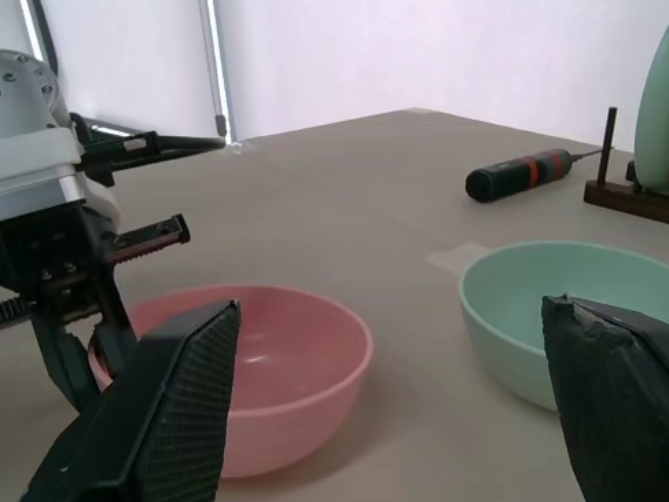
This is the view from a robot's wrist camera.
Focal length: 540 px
Q: Depth reading at pixel [63, 230]?
A: Approximately 23.2 cm.
Q: Let me know the depth of pixel [41, 297].
A: 23.6 cm or so.
Q: Estimate depth: pixel [492, 231].
A: Roughly 49.0 cm.
Q: camera to pixel [264, 292] distance pls
A: 31.3 cm or so.
Q: What's the range from the camera to pixel [662, 84]?
A: Somewhere near 46.1 cm.
Q: Estimate how far pixel [469, 268] lies from pixel [492, 231] in the physical scene.
A: 18.4 cm
Q: distance from pixel [595, 468] to pixel [264, 292]?
A: roughly 24.9 cm
